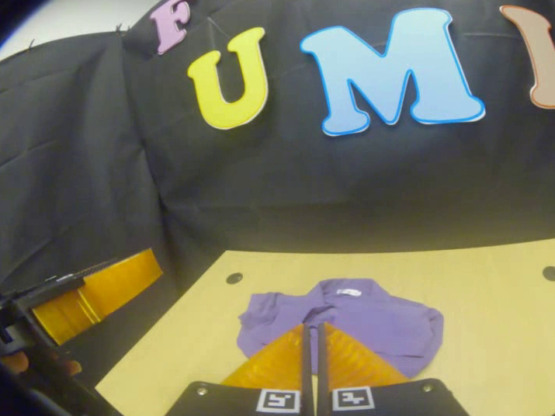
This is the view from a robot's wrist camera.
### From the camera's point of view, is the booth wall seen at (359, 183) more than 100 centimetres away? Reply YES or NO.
NO

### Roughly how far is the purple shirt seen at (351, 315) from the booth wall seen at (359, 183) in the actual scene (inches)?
I get 12.9 inches.

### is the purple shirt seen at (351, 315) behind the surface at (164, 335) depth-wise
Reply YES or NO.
NO

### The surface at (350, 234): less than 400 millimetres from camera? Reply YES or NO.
NO

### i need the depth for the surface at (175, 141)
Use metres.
About 0.883 metres.

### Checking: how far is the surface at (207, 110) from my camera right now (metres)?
Estimated at 0.703 metres.

